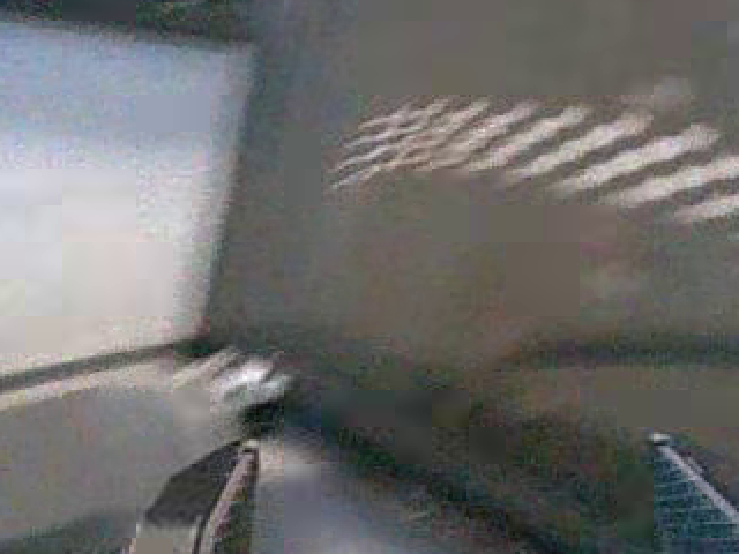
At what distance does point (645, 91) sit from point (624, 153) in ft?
0.066

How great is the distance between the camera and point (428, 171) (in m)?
0.357

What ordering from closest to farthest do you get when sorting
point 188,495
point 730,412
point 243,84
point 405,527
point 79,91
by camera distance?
1. point 188,495
2. point 730,412
3. point 405,527
4. point 243,84
5. point 79,91

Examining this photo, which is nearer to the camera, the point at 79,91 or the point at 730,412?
the point at 730,412

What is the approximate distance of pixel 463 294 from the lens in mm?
349

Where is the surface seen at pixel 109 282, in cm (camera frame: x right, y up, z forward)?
(-17.0, -0.4, 60.9)

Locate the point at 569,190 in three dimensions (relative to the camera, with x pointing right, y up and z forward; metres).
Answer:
(0.067, 0.029, 0.318)

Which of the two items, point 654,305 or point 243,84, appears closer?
point 654,305

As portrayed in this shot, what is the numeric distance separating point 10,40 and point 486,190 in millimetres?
317

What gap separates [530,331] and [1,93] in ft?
1.151

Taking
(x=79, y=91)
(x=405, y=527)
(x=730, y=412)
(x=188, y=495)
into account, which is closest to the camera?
(x=188, y=495)

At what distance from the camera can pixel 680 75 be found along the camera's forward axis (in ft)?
0.956

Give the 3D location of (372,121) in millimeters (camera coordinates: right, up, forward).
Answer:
(1, 61, 374)

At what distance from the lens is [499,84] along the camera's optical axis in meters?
0.335

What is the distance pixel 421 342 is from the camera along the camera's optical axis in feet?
1.185

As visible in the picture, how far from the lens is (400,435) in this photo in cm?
36.7

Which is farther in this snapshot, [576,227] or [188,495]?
[576,227]

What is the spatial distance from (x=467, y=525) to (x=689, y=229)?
0.430 ft

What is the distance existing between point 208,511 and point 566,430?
245mm

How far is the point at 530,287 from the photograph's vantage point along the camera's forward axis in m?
0.329

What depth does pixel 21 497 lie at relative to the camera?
398mm

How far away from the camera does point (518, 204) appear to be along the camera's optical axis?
331 millimetres

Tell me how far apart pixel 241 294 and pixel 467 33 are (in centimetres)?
15.6
